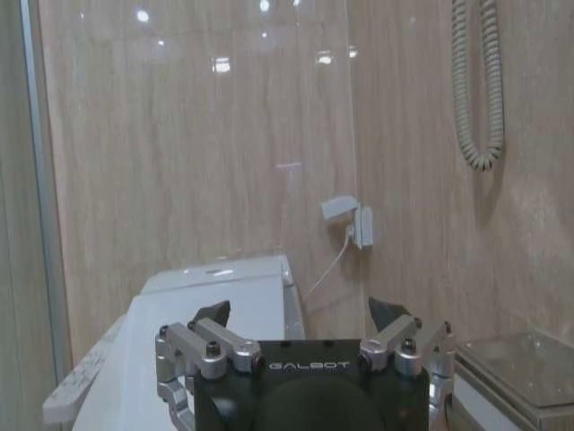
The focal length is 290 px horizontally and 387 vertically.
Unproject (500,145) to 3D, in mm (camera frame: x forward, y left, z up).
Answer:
(366, -267, 70)

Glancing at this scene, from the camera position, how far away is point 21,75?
0.892 metres

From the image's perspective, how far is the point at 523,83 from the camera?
0.327 meters

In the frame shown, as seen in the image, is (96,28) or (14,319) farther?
(96,28)

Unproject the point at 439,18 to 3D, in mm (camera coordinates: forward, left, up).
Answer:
(472, -244, 247)

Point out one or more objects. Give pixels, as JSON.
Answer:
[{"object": "lid", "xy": [215, 296]}]

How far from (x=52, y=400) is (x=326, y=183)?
0.786m

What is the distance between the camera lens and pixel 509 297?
372 millimetres

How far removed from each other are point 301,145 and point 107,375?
0.705 meters

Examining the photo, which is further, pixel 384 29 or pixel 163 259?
pixel 163 259

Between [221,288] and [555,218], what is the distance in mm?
569

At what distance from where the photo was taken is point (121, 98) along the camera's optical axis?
0.972 m

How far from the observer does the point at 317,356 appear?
0.415ft

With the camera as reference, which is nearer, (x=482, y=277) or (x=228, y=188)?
(x=482, y=277)

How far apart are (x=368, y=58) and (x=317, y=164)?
0.932ft

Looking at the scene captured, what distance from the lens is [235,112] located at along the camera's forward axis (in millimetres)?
974

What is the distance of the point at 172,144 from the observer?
38.22 inches

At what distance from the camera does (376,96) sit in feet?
2.557
